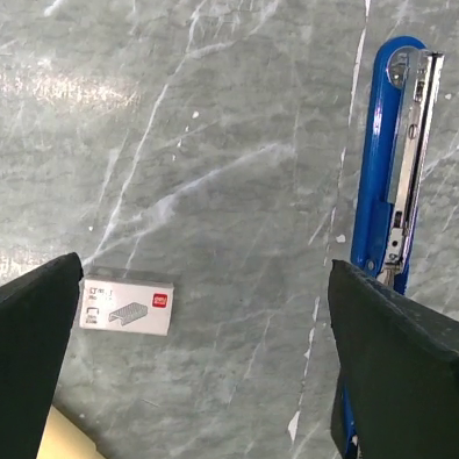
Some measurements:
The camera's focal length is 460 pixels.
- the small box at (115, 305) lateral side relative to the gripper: left
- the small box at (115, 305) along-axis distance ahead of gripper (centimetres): 5
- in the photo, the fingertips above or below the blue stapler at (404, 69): below
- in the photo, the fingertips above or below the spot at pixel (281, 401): above
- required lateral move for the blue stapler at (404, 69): right
